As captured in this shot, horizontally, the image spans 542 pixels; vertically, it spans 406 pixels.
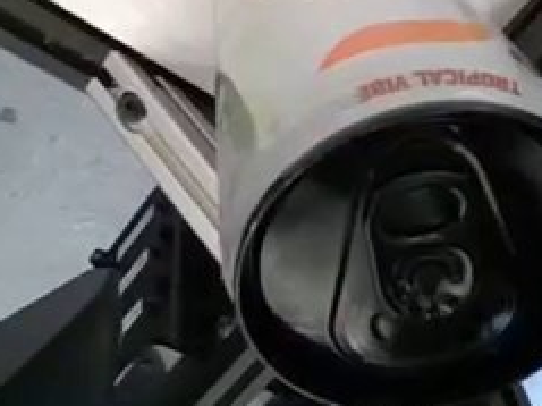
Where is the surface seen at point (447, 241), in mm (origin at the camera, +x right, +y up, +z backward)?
(26, -6, -109)

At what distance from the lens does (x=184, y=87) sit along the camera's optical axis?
0.845 ft

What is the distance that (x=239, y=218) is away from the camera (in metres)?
0.10

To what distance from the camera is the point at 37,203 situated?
122.6 cm

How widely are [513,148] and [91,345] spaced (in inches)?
2.46

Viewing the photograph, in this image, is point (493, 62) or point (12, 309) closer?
point (493, 62)

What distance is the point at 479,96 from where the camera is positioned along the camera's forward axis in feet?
0.32

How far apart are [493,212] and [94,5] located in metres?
0.17

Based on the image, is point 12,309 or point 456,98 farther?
point 12,309

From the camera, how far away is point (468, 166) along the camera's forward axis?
0.345ft

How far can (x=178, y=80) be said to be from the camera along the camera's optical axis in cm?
25.7

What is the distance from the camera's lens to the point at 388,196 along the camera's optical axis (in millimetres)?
107

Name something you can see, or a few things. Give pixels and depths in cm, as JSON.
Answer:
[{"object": "white can", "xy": [379, 110], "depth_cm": 9.7}]

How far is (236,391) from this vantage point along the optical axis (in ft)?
1.09

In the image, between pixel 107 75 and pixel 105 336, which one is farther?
pixel 107 75

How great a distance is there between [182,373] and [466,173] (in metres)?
0.25

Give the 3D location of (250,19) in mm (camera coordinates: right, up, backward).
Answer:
(-4, 35, -139)

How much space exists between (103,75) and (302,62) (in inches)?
6.06
